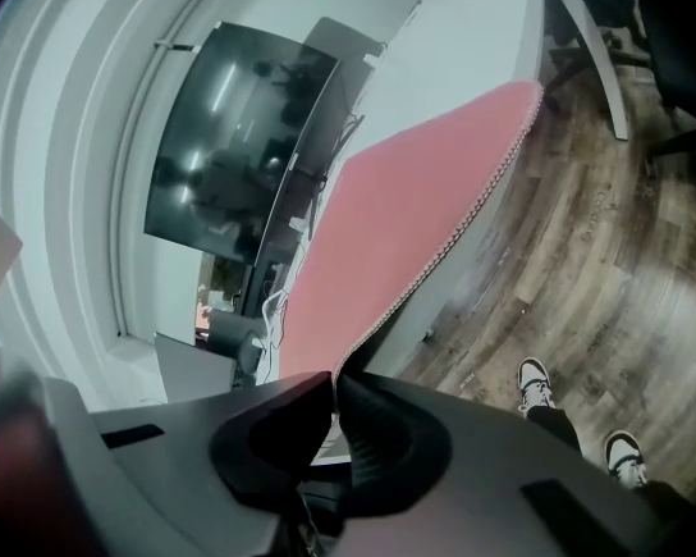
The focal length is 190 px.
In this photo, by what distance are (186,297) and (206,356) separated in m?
0.48

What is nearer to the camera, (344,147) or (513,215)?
(344,147)

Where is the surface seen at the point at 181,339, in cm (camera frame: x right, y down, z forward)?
(-111.1, 42.0, 101.7)

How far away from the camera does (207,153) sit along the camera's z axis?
1.202ft

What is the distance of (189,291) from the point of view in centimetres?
90.1

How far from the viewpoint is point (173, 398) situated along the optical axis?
2.479 ft

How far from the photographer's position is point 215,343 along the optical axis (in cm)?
76.2

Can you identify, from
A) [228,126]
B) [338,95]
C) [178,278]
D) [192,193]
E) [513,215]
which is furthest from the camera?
[178,278]

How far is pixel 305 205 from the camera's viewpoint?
60.8cm

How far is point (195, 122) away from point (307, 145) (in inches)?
12.45

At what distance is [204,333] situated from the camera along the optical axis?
4.202 feet

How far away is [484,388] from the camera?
0.64 meters

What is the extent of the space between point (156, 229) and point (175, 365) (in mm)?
638

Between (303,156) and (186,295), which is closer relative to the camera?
(303,156)

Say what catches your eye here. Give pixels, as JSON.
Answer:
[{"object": "mat", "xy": [415, 222]}]

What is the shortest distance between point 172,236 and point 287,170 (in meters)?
0.37

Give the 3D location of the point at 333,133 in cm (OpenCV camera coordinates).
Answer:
(-4.1, -45.2, 52.4)

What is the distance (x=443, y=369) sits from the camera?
83.0 cm
